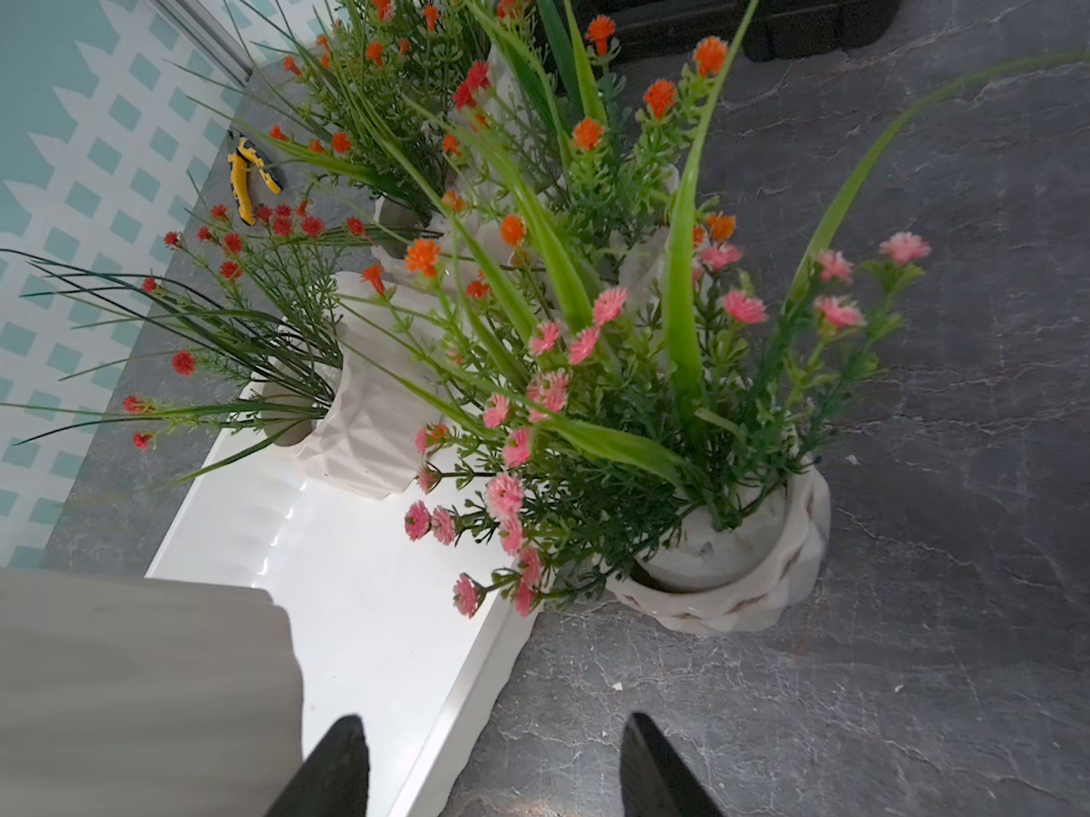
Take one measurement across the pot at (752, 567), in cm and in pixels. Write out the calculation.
Physical size ≈ 6.9 cm
Opposite edges: (632, 607), (828, 533)
Size in pixels = √((828 - 632)² + (607 - 533)²) = 210 px
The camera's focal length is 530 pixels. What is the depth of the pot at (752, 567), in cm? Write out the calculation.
Depth = focal length × physical size / size in pixels = 530 × 6.9 / 210 = 17.4 cm
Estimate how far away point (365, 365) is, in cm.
30.5
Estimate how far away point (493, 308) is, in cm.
14.7
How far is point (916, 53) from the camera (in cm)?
26.5
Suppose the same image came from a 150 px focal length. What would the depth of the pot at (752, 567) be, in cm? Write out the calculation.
Depth = focal length × physical size / size in pixels = 150 × 6.9 / 210 = 4.9 cm
